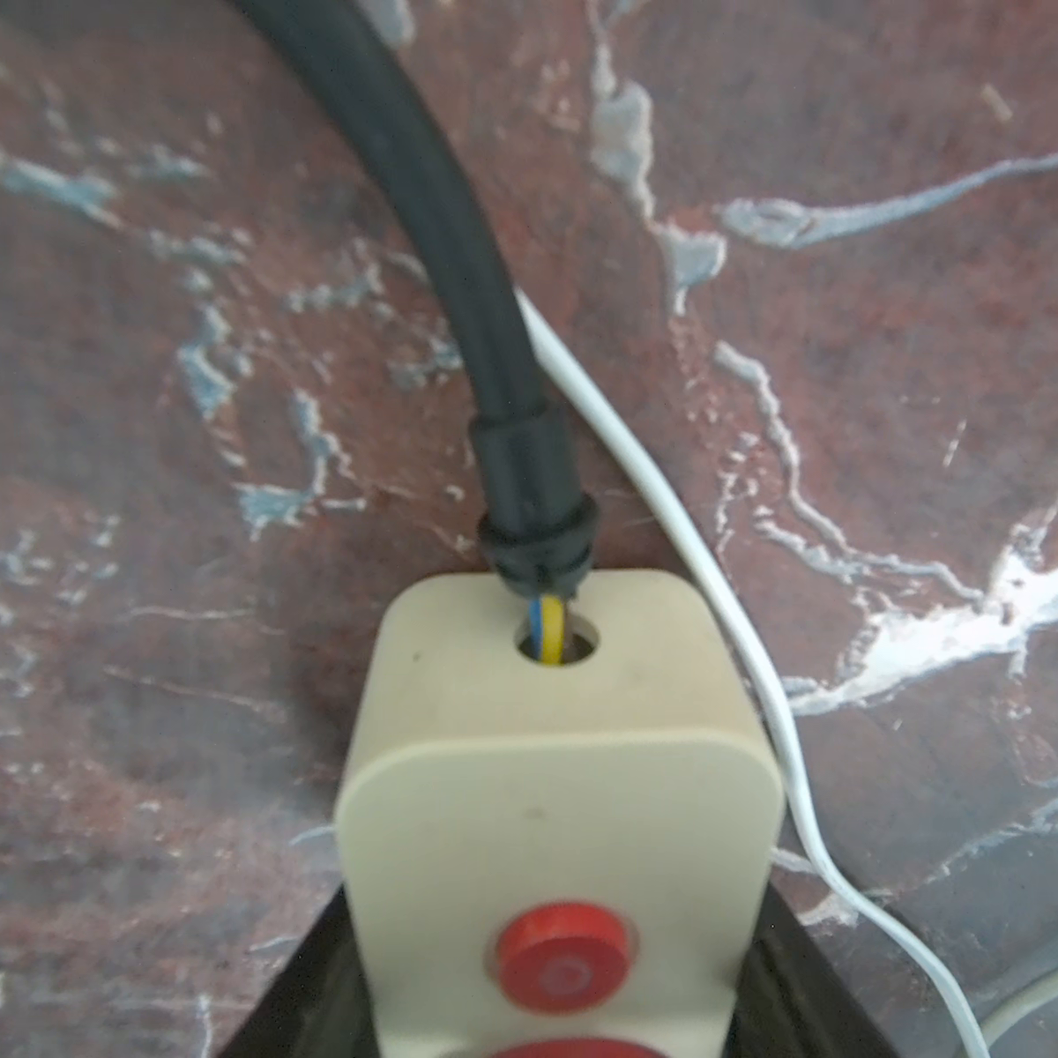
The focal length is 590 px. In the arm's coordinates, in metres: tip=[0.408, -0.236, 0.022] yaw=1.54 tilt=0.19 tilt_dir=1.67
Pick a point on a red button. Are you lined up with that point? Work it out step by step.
Red button: at (561, 953)
Where the gripper would land: (551, 862)
Offset right in the picture ≈ -0.004 m
Offset up in the picture ≈ 0.018 m (as if seen from straight overhead; perspective puts the point's pixel below the landing spot)
Picture right, in the arm's axes = (cos(yaw), sin(yaw)) = (cos(1.54), sin(1.54)) = (0.031, 1.000)
Picture up, in the arm's axes = (-sin(yaw), cos(yaw)) = (-1.000, 0.031)
Move = offset right × picture right + offset up × picture up = -0.004 × (0.031, 1.000) + 0.018 × (-1.000, 0.031) = (-0.018, -0.003) m
New position = tip + move = (0.408, -0.236) + (-0.018, -0.003) = (0.390, -0.239) m
Distance to move = √((-0.018)² + (-0.003)²) = 0.018 m
Lined up (within 0.02 m)? 0.018 < 0.02, so yes
